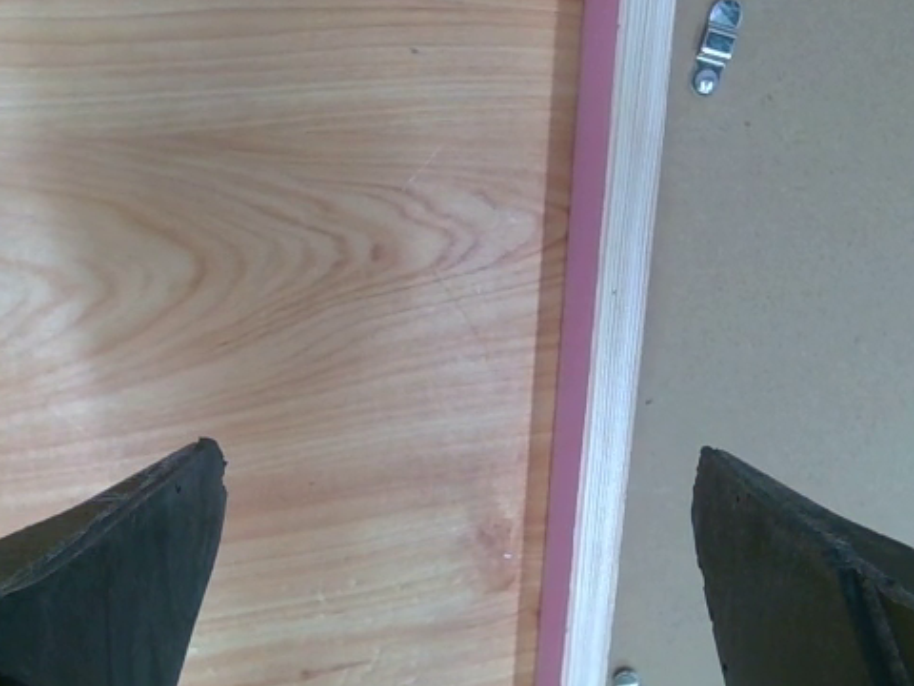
[request] Tool tip moves 20 cm along its heading. Still short of the small metal clip at (713, 56) afterwards? Yes or no?
[reply] no
[request] Is the small metal clip at (713, 56) within 4 cm of the gripper's line of approach? Yes or no?
[reply] no
